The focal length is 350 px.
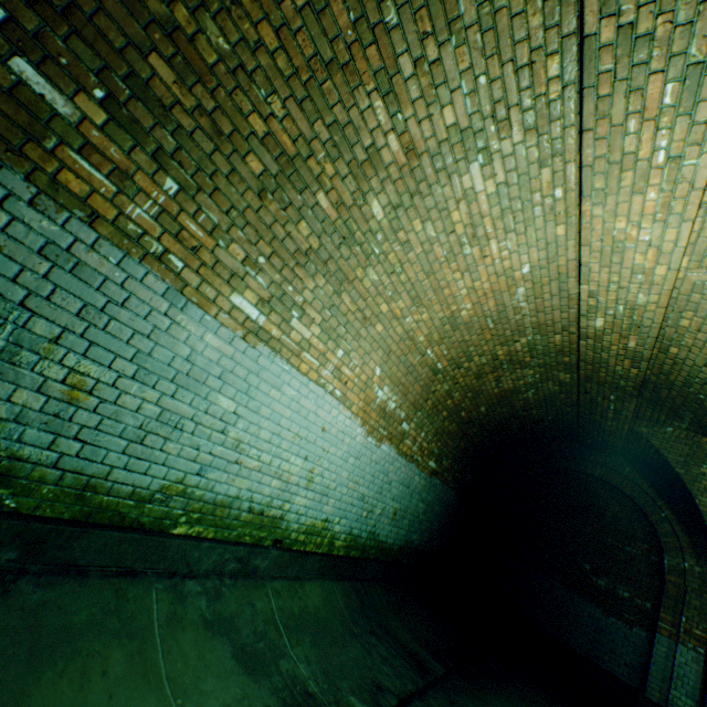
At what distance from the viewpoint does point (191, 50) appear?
6.79ft

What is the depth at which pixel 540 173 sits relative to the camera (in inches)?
125

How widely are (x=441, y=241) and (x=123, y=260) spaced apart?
2.91m

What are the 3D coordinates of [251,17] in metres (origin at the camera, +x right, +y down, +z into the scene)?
(-0.61, -2.02, 2.12)

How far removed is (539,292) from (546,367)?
2.08 meters

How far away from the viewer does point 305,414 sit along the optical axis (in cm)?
369

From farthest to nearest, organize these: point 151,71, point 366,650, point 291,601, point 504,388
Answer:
point 504,388 > point 366,650 > point 291,601 > point 151,71

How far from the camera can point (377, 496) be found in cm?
525

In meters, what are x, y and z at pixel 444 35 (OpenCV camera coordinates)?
(0.62, -2.17, 2.41)

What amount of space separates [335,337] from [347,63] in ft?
7.38

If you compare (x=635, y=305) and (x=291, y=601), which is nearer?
(x=291, y=601)

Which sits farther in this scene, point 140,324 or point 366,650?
point 366,650

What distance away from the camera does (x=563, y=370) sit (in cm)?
605

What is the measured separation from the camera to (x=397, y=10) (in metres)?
2.29

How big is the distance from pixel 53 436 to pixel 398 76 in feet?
10.8

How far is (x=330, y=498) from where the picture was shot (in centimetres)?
435

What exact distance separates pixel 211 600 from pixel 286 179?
3.35 meters

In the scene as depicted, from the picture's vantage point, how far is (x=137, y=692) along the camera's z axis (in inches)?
76.6

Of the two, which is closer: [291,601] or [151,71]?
[151,71]

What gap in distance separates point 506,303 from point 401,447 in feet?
8.60

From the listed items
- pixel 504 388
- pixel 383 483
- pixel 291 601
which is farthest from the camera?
pixel 504 388

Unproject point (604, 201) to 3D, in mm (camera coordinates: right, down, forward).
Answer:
(2205, -1333, 3102)

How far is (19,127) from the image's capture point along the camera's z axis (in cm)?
171
